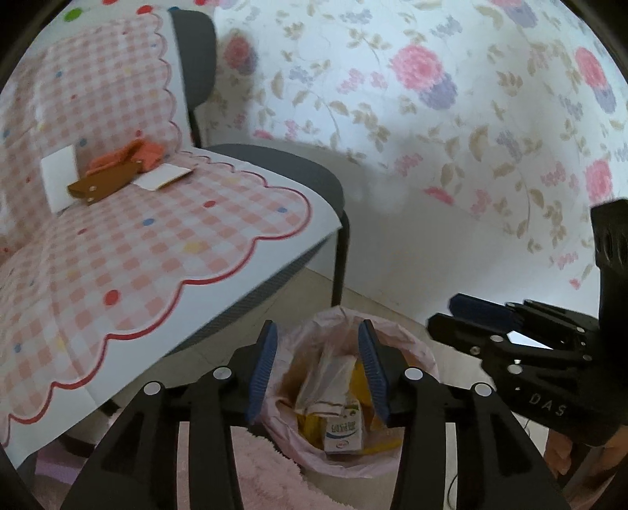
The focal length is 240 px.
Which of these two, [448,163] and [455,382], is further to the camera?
[455,382]

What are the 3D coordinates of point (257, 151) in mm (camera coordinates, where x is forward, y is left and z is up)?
(373, 99, 199)

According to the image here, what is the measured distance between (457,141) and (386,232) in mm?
304

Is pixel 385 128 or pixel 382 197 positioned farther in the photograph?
pixel 382 197

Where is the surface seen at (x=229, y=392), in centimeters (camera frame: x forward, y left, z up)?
(6.9, 2.9, -4.2)

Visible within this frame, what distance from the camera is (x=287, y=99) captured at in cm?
51.1

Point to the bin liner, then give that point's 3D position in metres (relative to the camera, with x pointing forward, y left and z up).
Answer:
[416, 352], at (0.358, -0.167, -0.141)

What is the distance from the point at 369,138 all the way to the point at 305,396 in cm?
55.1

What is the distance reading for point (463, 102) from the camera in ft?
1.09

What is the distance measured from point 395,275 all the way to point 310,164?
17.87 inches

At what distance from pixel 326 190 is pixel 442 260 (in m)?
0.43

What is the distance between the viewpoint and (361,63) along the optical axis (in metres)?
0.38

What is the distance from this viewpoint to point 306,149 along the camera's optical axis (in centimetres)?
58.1

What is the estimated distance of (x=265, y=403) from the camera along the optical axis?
0.27m

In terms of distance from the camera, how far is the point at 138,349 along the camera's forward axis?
130mm

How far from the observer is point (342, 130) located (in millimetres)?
505

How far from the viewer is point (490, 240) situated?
471mm

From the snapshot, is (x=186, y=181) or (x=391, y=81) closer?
(x=186, y=181)
